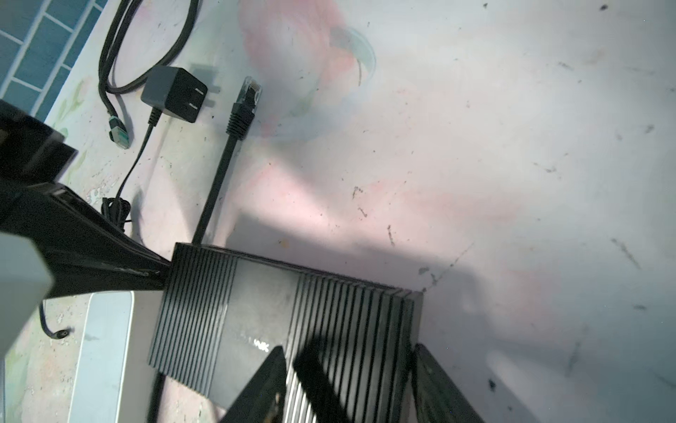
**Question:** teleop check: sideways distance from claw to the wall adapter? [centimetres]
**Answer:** 13.8 left

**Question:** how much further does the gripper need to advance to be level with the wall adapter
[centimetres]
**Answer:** 16.2

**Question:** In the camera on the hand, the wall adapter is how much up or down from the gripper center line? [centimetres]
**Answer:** 8.9 up

